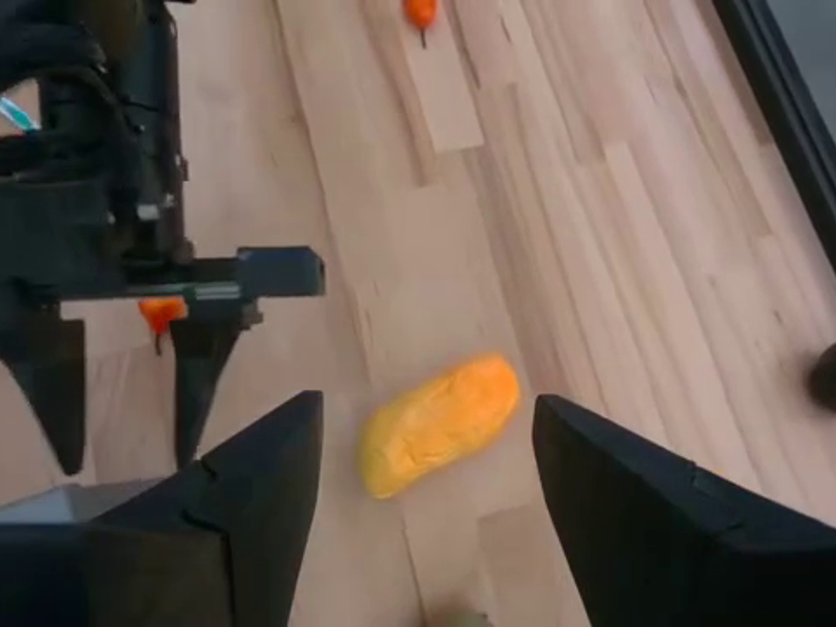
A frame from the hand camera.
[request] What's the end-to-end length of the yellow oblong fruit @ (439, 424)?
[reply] ~11.3 centimetres.
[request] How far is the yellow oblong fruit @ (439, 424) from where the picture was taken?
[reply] ~34.4 centimetres.
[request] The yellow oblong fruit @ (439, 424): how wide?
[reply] ~4.9 centimetres.
